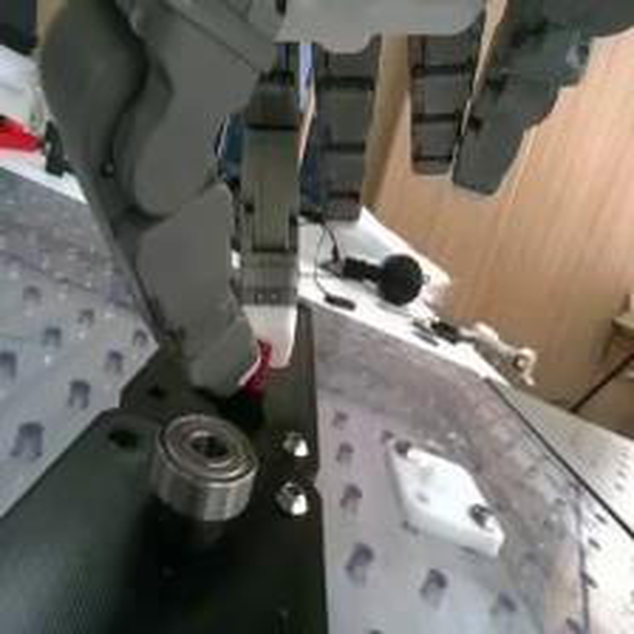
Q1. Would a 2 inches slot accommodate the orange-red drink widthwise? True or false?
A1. no orange-red drink in this image

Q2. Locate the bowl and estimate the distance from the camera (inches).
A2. not in this picture

Q3. Give the pixel coordinates of a round silver metal bearing.
A3. (x=205, y=465)

